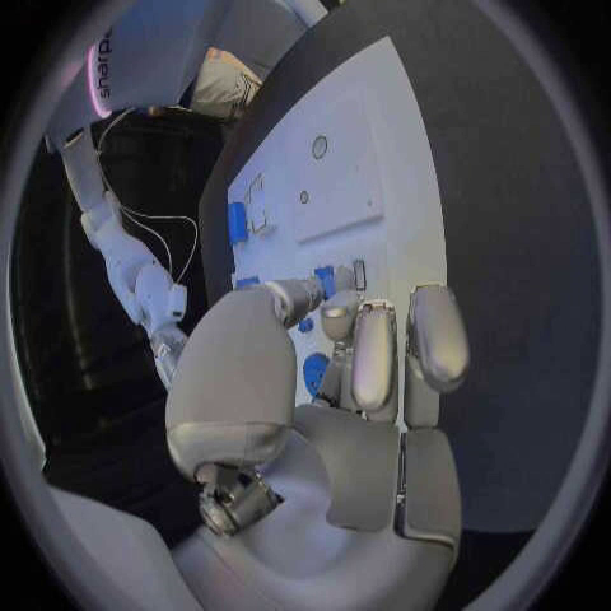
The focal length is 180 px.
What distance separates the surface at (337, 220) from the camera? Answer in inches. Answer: About 6.5 inches from the camera.
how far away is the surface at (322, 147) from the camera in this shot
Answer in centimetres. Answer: About 15.8 centimetres from the camera.
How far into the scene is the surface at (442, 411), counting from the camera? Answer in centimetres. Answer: Maybe 12.2 centimetres.
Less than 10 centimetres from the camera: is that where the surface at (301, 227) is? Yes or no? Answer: No
